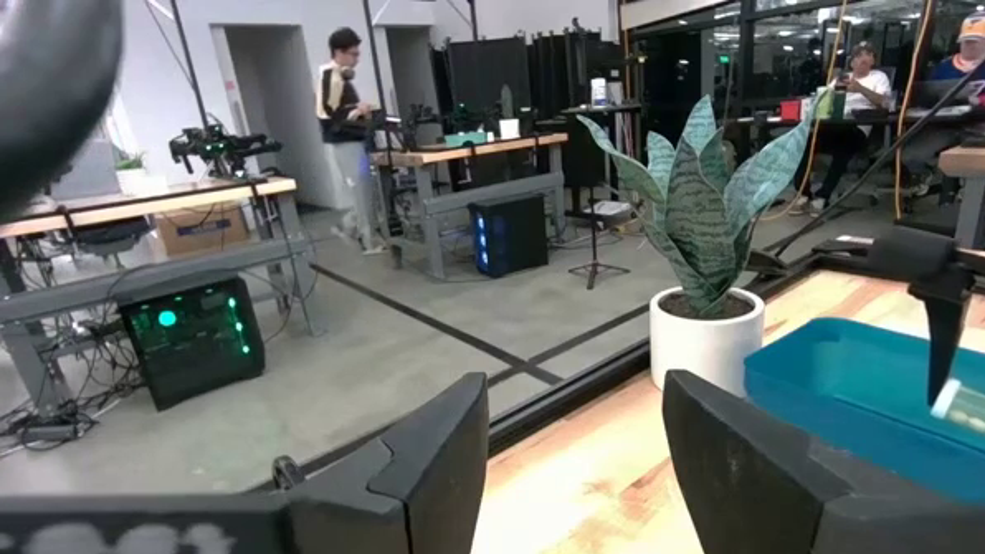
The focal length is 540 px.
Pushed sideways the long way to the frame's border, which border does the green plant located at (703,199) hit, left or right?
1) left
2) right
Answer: 1
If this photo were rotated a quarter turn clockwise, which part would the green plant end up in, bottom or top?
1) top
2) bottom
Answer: 2
